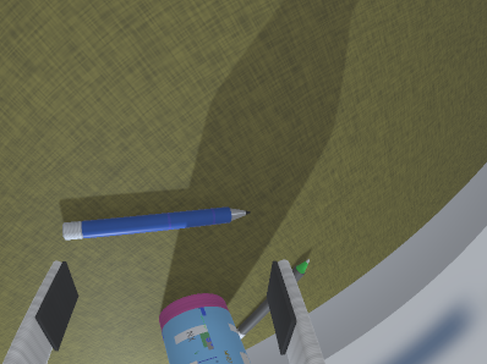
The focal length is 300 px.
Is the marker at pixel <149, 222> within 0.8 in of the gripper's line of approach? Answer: no
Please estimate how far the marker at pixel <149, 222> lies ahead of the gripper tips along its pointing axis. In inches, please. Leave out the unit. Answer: 3.5
